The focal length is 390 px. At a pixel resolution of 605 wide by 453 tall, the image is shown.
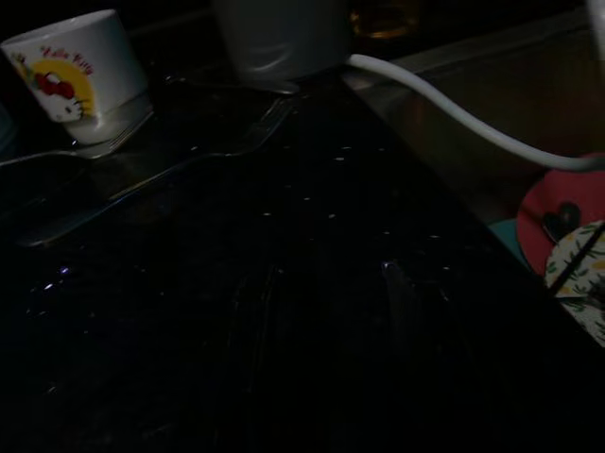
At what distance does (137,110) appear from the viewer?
0.307 meters

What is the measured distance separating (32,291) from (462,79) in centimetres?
36.7

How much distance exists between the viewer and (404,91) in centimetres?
34.4

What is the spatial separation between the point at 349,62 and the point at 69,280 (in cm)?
27.8

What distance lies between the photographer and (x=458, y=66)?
1.161ft

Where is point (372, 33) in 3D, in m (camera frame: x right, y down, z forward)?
(0.066, -0.185, 0.370)

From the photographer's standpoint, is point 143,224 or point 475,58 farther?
point 475,58

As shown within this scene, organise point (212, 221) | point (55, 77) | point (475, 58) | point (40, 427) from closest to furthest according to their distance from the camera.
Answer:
point (40, 427) → point (212, 221) → point (55, 77) → point (475, 58)

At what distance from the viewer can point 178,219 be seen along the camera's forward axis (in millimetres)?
203

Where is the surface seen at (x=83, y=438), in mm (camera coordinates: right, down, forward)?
(-59, 57, 102)

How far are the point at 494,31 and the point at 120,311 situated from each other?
1.309ft

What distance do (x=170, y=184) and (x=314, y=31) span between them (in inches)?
6.69

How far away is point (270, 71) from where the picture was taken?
12.38 inches

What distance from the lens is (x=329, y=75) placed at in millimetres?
320

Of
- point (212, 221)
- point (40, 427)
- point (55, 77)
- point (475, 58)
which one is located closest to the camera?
point (40, 427)

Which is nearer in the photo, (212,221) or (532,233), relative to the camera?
(212,221)

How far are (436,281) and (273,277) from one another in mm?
52

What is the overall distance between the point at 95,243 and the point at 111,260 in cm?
2.4

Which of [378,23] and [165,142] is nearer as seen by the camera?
[165,142]

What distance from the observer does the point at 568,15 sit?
1.196ft

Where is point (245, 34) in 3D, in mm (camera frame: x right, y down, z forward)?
(-47, -152, 306)

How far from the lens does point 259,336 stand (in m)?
0.068

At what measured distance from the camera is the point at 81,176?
27.2 cm
